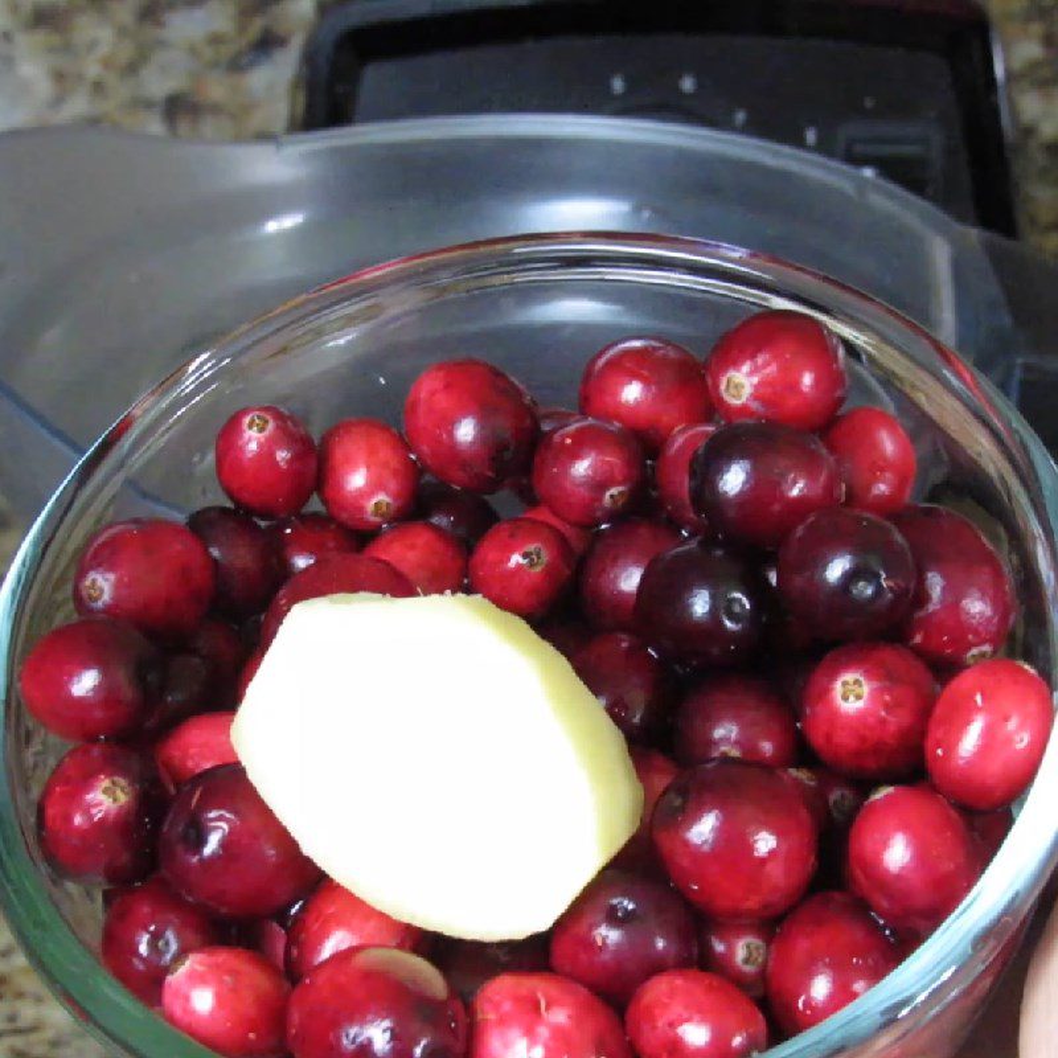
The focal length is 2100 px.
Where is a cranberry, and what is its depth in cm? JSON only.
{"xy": [735, 840], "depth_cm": 21.1}
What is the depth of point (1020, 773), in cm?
21.5
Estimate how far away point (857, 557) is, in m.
0.22
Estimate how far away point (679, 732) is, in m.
0.23
